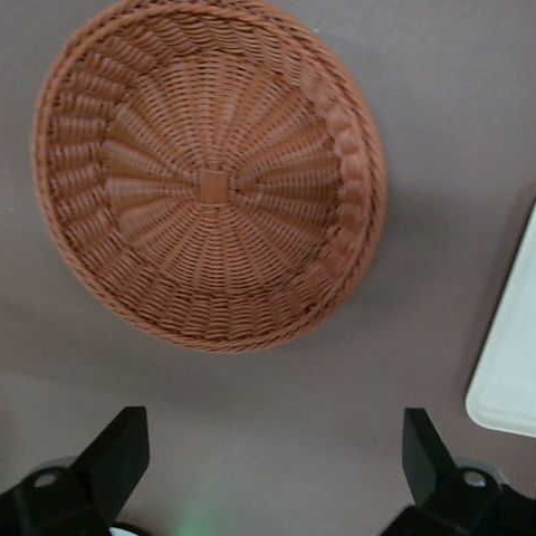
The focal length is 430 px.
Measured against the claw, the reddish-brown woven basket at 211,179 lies left.
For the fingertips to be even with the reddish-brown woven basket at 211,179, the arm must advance 242 millimeters.
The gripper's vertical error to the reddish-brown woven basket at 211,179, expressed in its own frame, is 98 millimeters up.
